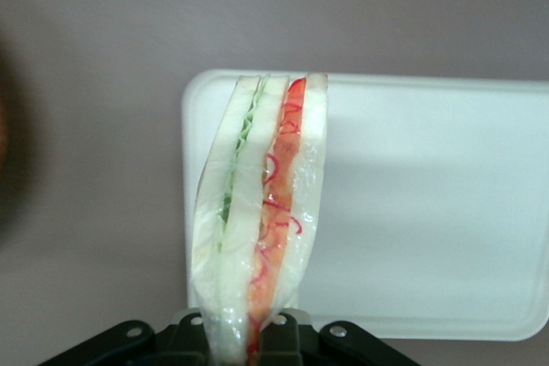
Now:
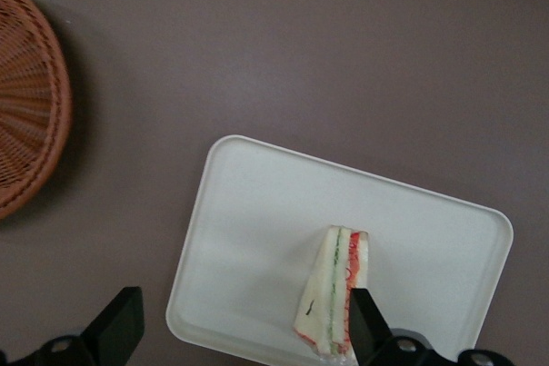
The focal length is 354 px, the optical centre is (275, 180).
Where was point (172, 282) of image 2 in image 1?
[188, 270]
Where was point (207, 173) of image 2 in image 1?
[191, 130]
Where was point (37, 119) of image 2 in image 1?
out of view
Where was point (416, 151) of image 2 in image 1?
[451, 33]
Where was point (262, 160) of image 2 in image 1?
hidden
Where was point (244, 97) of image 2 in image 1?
[210, 19]
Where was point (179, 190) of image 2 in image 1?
[163, 160]
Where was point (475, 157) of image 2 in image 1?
[531, 21]
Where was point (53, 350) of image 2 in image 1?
on the gripper
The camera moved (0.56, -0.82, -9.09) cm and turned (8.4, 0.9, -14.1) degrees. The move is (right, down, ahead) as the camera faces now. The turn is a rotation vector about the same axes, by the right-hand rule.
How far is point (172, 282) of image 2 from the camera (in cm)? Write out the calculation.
In image 1: (188, 270)
Lens distortion: small
Corrected for the turn = (188, 270) rotated by (-8.4, -0.9, 14.1) degrees = (151, 301)
Disparity in x = 151 - 172 = -21 px
Pixels from centre = 151 - 275 = -124 px
Depth = (focal length * move right - pixels from centre * move ahead) / disparity = (354 * 0.56 - (-124) * (-9.09)) / (-21) = (198.24 - 1127.16) / (-21) = -928.92 / (-21) = 44.2 cm
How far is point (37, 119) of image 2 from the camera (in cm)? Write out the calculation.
In image 1: out of view, so can't triangulate
Depth by eye ≈ 41.2 cm
